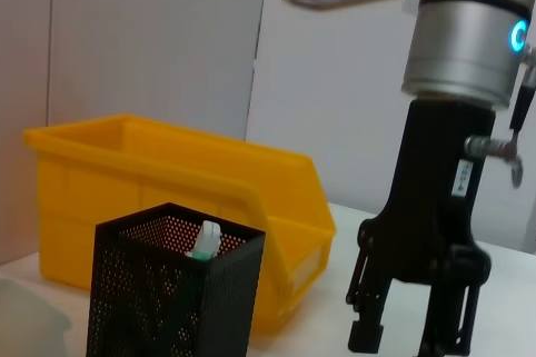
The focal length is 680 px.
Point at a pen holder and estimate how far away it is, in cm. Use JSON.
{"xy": [170, 313], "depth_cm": 36.4}
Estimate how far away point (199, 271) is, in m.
0.349
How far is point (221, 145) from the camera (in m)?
0.597
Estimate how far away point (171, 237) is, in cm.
43.6
